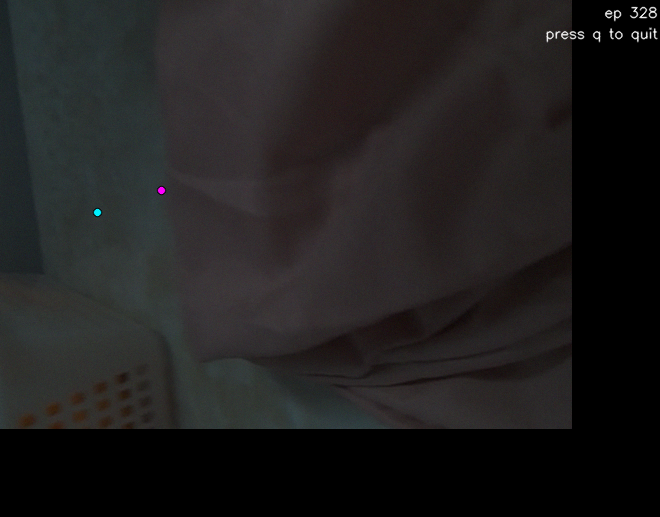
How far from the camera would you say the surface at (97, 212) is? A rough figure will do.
0.48 metres
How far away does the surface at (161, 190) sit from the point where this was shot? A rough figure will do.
0.38 metres
